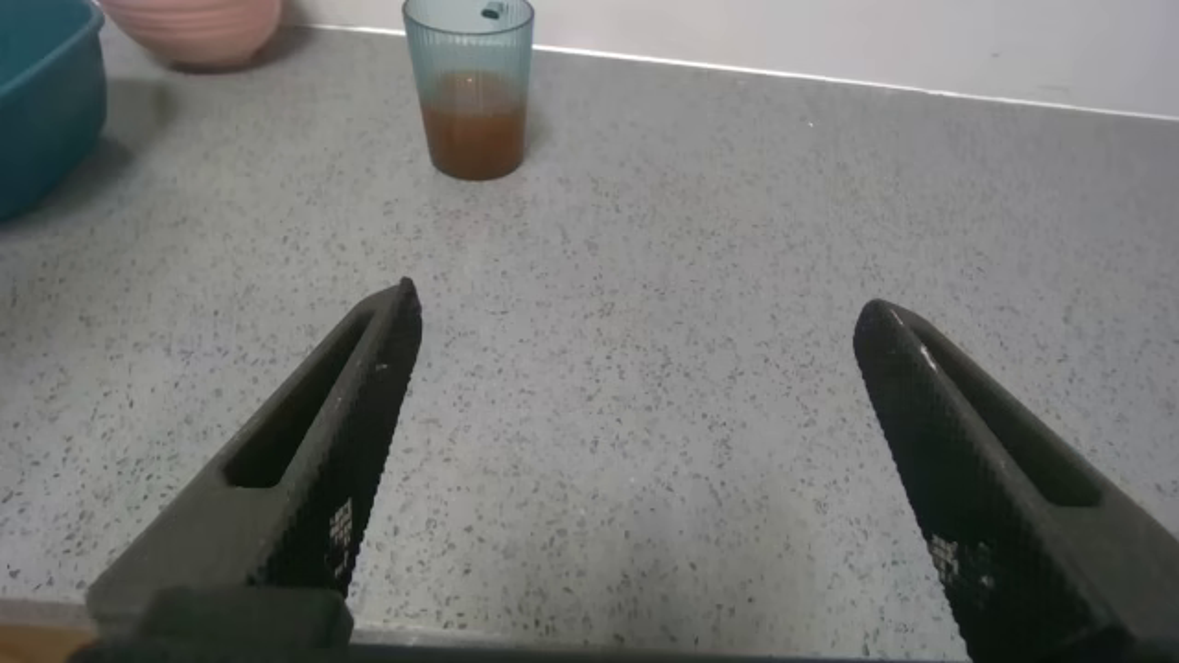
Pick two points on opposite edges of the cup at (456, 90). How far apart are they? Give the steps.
Physical size ≈ 7.3 cm
Edge pixels: (417, 90), (527, 90)
Apparent size = 527 - 417 = 110 px
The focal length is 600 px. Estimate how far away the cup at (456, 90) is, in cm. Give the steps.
Distance from the camera = focal length × physical size / apparent size = 600 × 7.3 / 110 = 39.8 cm
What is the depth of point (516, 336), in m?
0.340
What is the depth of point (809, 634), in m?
0.243
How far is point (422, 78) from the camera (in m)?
0.390
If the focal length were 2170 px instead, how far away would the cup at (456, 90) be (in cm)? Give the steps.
Distance from the camera = focal length × physical size / apparent size = 2170 × 7.3 / 110 = 144.0 cm
